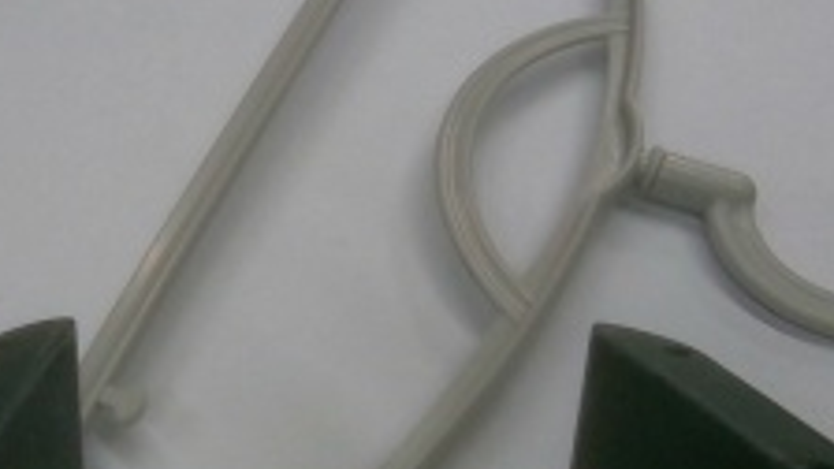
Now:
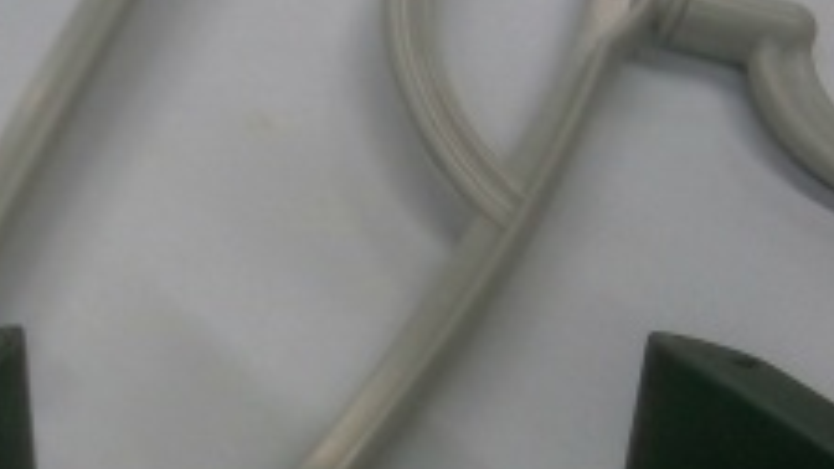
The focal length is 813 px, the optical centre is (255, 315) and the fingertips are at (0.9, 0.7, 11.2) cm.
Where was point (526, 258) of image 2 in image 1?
[537, 346]
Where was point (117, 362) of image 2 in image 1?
[231, 410]
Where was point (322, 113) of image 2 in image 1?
[385, 239]
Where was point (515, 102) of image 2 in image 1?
[531, 234]
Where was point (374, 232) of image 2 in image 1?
[422, 324]
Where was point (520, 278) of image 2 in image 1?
[531, 362]
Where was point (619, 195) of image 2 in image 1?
[607, 306]
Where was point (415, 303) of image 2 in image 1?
[452, 376]
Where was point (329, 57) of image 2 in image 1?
[392, 194]
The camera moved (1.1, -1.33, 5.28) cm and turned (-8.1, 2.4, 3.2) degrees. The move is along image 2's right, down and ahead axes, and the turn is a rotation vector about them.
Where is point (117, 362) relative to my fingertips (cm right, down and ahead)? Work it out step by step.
Same point in image 1: (231, 410)
Lens distortion: small
Corrected for the turn = (231, 410) rotated by (8.1, -2.4, -3.2) degrees = (199, 297)
Parallax in x = 199 - 117 = 82 px
Pixels from centre = 199 - 255 = -56 px
Depth = (focal length · move right - pixels from centre · move ahead) / parallax = (813 · 1.1 - (-56) · 5.28) / 82 = (894.3 - (-295.68)) / 82 = 1189.98 / 82 = 14.5 cm
Right of the camera = (x - centre x) · depth / focal length = (117 - 255) · 14.5 / 813 = -2.5 cm
Down from the camera = (y - centre y) · depth / focal length = (362 - 315) · 14.5 / 813 = 0.8 cm
From the fingertips = (right, down, depth) - fingertips = (-2.5, 0.8, 14.5) - (0.9, 0.7, 11.2) = (-3.4, 0.1, 3.3) cm
Between the fingers? no
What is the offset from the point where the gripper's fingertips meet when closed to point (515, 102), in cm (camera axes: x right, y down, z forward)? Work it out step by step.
Same point in image 1: (531, 234)
Lens distortion: small
Corrected for the turn = (531, 234) rotated by (8.1, -2.4, -3.2) degrees = (492, 103)
Parallax in x = 492 - 515 = -23 px
Pixels from centre = 492 - 255 = 237 px
Depth = (focal length · move right - pixels from centre · move ahead) / parallax = (813 · 1.1 - 237 · 5.28) / (-23) = (894.3 - 1251.36) / (-23) = -357.06 / (-23) = 15.5 cm
Right of the camera = (x - centre x) · depth / focal length = (515 - 255) · 15.5 / 813 = 5.0 cm
Down from the camera = (y - centre y) · depth / focal length = (102 - 315) · 15.5 / 813 = -4.1 cm
From the fingertips = (right, down, depth) - fingertips = (5.0, -4.1, 15.5) - (0.9, 0.7, 11.2) = (4.1, -4.8, 4.3) cm
Between the fingers? no
